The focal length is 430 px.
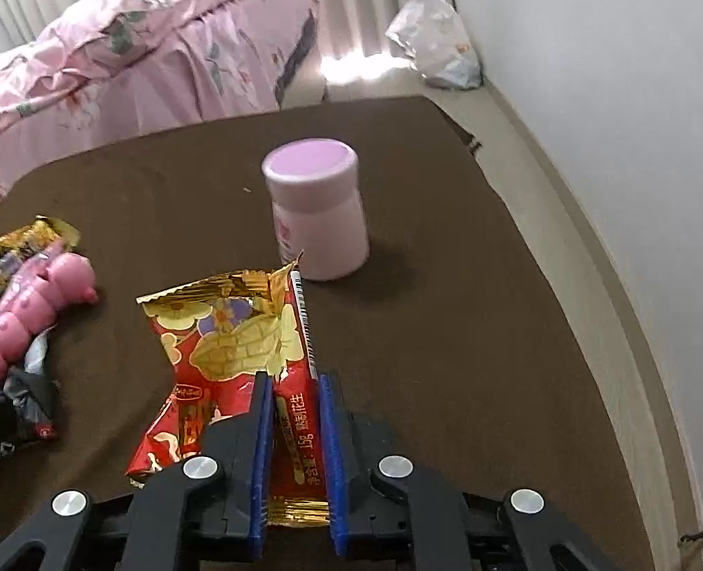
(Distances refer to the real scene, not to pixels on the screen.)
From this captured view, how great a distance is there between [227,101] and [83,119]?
23.6 cm

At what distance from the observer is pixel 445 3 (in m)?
1.48

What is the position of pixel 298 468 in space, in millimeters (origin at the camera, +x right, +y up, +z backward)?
(-13, -51, -110)

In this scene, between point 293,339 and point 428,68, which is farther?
point 428,68

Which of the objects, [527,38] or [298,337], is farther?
[527,38]

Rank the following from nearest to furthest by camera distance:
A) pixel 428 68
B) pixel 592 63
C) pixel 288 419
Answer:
1. pixel 288 419
2. pixel 592 63
3. pixel 428 68

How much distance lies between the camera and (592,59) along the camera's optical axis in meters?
0.72

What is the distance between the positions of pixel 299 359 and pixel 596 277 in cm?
91.4

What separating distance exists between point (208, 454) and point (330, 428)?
27mm

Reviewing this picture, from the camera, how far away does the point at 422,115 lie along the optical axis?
420 mm

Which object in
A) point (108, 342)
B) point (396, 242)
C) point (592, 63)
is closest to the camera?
point (108, 342)

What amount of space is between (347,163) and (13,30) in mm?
3166

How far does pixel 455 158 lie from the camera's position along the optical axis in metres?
0.34

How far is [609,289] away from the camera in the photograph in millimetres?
803

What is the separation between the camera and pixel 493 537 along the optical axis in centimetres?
6.3

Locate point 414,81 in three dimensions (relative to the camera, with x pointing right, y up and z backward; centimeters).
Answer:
(31.5, 94.2, -182.3)

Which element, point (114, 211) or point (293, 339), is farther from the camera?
point (114, 211)

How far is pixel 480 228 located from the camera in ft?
0.88

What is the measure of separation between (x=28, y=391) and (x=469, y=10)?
2057 millimetres

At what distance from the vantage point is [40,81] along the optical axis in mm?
493

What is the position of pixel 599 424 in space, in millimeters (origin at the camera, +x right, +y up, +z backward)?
(111, -60, -158)

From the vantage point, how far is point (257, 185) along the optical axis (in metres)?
0.34

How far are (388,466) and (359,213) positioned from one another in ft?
0.59
